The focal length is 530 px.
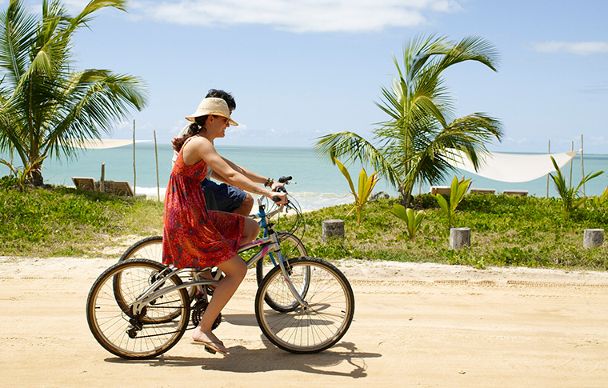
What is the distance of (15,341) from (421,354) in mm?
2699

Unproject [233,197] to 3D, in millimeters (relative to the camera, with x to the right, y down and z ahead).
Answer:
(-528, 24, 3938)

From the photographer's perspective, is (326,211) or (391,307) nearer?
(391,307)

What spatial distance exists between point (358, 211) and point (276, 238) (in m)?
5.38

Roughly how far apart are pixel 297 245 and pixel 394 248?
3.14 metres

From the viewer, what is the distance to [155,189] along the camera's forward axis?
3181 cm

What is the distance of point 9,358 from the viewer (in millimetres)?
3264

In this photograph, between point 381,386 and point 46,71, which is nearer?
point 381,386

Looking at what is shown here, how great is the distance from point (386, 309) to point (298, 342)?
3.63ft

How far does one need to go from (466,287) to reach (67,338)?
11.5ft

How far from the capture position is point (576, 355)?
3479mm

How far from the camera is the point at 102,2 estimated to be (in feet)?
34.7

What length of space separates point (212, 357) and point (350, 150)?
7908mm

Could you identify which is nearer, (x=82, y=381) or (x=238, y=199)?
(x=82, y=381)

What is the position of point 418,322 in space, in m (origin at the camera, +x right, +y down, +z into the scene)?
(0.88, 0.99, 4.06)

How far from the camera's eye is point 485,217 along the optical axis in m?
9.36

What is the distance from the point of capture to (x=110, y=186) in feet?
46.2

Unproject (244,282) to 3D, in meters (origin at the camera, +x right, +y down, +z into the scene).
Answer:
(-0.58, 0.86, 5.11)

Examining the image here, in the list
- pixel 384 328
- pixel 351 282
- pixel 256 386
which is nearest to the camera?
pixel 256 386

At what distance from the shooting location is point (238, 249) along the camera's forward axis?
3.30 metres

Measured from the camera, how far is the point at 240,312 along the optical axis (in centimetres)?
429

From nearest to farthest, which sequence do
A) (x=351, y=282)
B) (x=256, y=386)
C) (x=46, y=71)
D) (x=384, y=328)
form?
(x=256, y=386), (x=384, y=328), (x=351, y=282), (x=46, y=71)

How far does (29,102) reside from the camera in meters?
9.95
